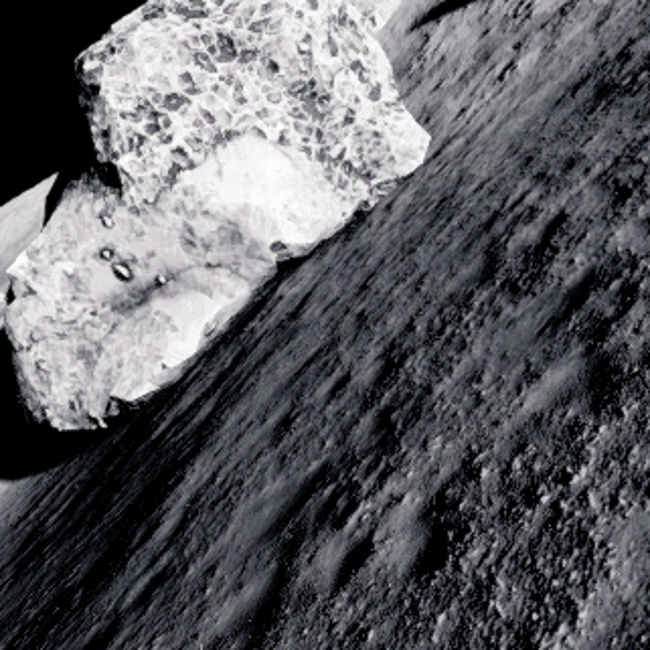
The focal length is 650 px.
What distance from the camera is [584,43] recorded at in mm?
16405

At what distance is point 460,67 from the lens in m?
23.8

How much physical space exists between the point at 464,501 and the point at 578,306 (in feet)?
9.10

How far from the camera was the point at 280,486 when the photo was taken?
8854mm

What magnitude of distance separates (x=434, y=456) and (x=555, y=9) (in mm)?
19539

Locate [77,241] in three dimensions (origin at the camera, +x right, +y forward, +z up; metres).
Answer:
(-6.22, 17.38, 2.09)

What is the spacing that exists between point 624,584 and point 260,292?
14.9 m

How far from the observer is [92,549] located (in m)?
12.6

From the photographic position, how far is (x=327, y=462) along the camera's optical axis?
846 cm

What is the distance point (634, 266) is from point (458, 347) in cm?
243

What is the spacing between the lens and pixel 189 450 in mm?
13070

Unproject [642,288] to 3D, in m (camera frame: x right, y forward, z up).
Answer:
(3.39, 6.59, 0.38)

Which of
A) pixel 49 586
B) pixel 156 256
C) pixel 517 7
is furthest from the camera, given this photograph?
pixel 517 7

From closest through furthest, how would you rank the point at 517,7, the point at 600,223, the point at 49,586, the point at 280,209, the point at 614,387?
the point at 614,387 → the point at 600,223 → the point at 49,586 → the point at 280,209 → the point at 517,7

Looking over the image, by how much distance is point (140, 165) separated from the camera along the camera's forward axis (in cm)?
1588

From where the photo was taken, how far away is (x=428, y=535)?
585 cm

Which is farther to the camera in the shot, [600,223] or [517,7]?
[517,7]

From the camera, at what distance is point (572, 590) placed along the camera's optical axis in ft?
14.1

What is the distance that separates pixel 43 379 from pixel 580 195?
15.4 meters

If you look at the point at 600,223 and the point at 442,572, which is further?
the point at 600,223

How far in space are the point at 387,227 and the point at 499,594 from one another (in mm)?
11829

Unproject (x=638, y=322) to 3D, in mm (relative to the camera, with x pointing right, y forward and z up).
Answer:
(3136, 6174, 17)

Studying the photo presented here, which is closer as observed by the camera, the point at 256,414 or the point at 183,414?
the point at 256,414
